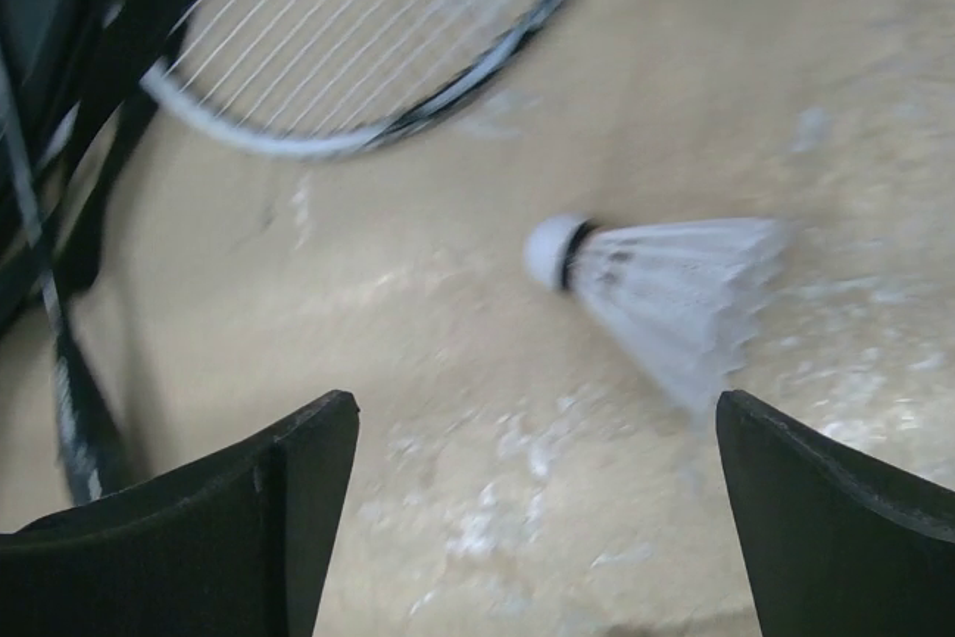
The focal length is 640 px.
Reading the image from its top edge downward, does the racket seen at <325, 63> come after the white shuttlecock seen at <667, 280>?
No
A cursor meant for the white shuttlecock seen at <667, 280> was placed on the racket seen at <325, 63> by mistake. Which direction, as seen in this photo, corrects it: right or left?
Right
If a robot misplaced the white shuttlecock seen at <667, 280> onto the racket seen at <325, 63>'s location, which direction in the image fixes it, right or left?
Right
